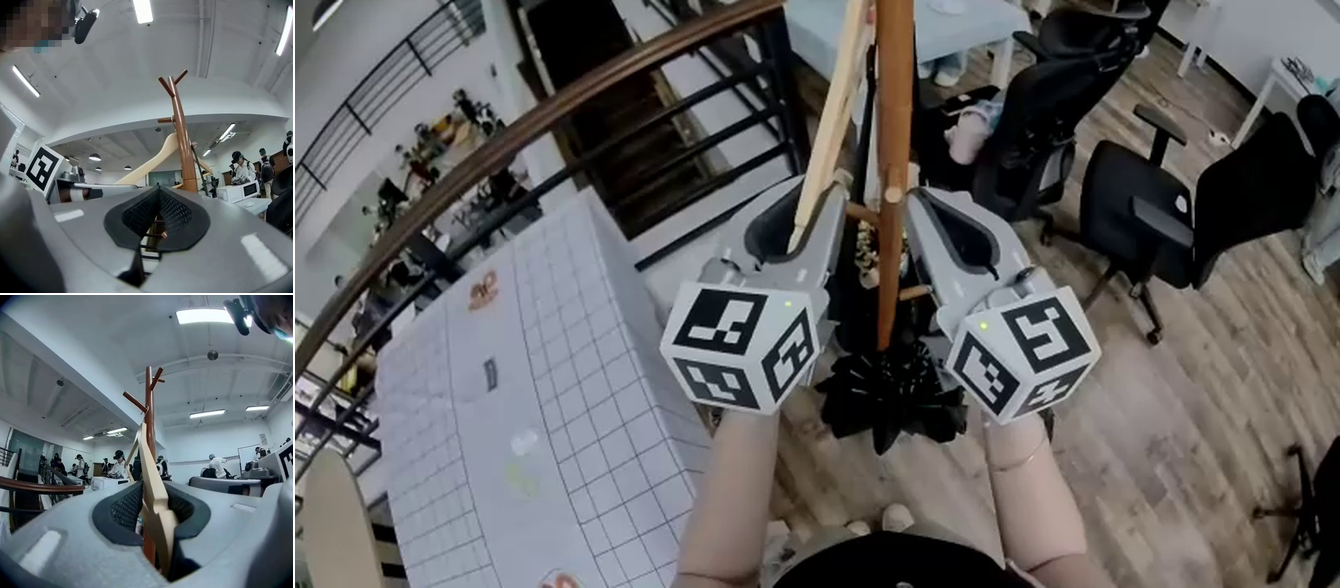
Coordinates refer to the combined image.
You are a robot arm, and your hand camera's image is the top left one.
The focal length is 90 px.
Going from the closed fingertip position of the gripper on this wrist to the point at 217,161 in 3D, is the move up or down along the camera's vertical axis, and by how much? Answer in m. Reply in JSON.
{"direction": "down", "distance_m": 1.098}

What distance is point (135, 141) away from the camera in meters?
4.746

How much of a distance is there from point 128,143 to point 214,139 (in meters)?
4.789

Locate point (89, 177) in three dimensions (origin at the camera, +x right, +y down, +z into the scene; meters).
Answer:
(-4.644, 2.480, 6.327)

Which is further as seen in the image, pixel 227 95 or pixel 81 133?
pixel 81 133

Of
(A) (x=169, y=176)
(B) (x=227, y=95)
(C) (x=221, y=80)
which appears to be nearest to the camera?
(B) (x=227, y=95)

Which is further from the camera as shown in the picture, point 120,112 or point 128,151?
point 128,151

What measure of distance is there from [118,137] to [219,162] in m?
6.701

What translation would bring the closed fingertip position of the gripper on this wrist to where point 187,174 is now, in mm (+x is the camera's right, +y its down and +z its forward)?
(79, 12, 66)

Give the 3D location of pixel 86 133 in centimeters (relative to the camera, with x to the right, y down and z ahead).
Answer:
(-128.9, -25.2, 168.8)

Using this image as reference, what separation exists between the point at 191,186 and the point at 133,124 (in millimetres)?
1365

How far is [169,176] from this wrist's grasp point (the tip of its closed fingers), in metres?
6.189

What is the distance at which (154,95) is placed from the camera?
5.079 feet

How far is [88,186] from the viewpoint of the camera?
102 mm

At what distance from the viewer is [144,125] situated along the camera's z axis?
141.1cm

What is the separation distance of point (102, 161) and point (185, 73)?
7.686m

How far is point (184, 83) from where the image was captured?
151.3 cm

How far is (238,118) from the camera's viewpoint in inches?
38.35

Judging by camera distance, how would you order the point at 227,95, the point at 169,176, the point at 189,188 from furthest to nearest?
the point at 169,176, the point at 227,95, the point at 189,188

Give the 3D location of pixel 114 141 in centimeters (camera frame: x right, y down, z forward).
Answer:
(-176.0, -26.3, 473.6)

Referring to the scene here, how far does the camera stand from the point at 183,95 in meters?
1.377

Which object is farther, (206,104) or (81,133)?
(81,133)

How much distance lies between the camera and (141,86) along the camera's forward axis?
5.857 feet

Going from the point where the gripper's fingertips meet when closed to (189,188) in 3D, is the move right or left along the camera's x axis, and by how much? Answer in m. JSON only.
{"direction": "right", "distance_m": 0.079}

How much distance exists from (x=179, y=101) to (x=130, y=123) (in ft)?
3.915

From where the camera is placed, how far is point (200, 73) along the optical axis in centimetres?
136.5

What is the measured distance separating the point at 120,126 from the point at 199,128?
3304 mm
